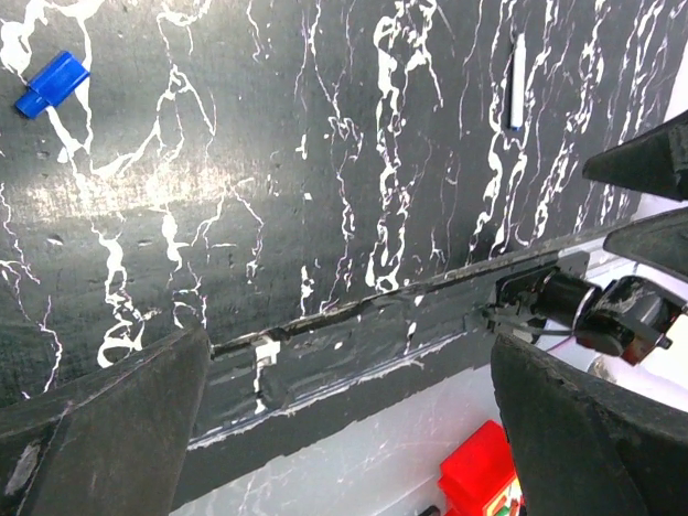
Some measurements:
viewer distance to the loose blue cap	21 centimetres
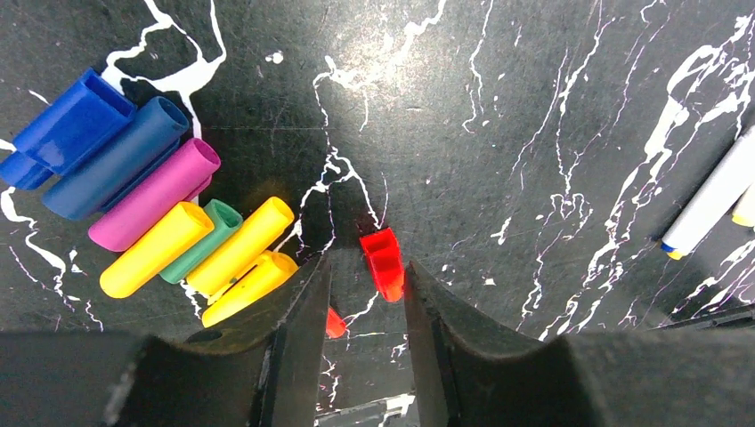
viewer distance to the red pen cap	15 centimetres
